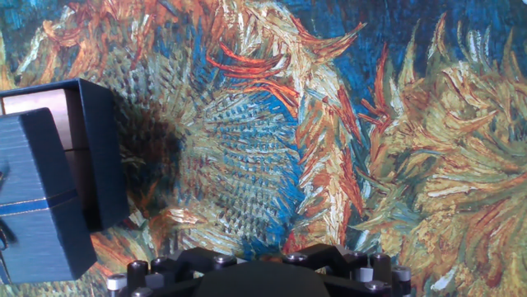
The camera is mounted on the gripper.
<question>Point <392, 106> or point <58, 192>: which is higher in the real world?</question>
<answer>point <58, 192></answer>
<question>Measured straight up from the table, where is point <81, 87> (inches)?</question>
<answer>2.8 inches</answer>
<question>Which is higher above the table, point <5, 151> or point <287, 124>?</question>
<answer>point <5, 151></answer>
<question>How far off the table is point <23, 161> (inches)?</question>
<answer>4.7 inches</answer>
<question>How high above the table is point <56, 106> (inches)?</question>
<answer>2.5 inches</answer>
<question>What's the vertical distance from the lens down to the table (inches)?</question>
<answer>16.8 inches</answer>
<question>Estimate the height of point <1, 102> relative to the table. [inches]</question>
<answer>2.4 inches</answer>
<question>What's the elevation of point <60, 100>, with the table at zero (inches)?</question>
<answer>2.4 inches</answer>
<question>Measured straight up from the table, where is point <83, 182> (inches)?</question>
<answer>2.5 inches</answer>
